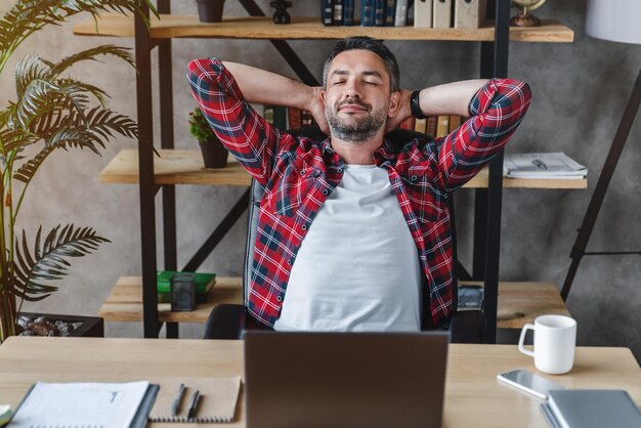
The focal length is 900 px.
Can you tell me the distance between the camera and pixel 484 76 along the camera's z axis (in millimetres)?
3215

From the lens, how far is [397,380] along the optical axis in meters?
1.39

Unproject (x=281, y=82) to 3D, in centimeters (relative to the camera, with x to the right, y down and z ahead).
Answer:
(-11, -36, 249)

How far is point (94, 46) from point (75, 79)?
15 centimetres

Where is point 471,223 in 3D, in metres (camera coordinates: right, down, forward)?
(0.59, 0.04, 3.50)

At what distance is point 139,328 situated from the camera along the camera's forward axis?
371 centimetres

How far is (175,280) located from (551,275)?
58.5 inches

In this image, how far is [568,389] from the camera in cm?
165

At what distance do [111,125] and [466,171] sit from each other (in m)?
1.09

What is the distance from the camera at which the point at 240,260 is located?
3.58m

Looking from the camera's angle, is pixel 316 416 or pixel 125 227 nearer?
pixel 316 416

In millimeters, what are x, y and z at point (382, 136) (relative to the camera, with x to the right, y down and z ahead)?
(170, -212, 2471)

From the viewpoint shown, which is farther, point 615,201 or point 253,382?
point 615,201

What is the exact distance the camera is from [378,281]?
2.27m

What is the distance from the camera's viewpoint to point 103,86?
3395mm

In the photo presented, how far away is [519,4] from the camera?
296 cm

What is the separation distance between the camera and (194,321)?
10.2 ft

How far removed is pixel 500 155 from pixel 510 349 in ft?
3.89

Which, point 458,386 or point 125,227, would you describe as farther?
point 125,227

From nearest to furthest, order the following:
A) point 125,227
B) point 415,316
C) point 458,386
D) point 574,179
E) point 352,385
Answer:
point 352,385 → point 458,386 → point 415,316 → point 574,179 → point 125,227

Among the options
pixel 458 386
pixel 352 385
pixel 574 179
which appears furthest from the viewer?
pixel 574 179

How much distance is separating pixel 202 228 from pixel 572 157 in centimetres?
146

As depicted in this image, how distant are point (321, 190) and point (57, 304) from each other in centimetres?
174
